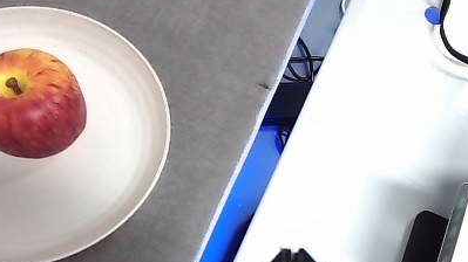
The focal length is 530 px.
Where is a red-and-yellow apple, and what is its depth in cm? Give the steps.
Pixel: (24, 98)
Endpoints: (0, 53), (51, 155)
Size in pixels = sqrt((51 - 0)^2 + (155 - 53)^2) = 114 px
True size: about 7.7 cm
Depth = focal length * true size / size in pixels = 530 * 7.7 / 114 = 35.8 cm
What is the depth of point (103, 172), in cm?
40.1
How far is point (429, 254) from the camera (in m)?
0.442
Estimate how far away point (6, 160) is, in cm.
39.0
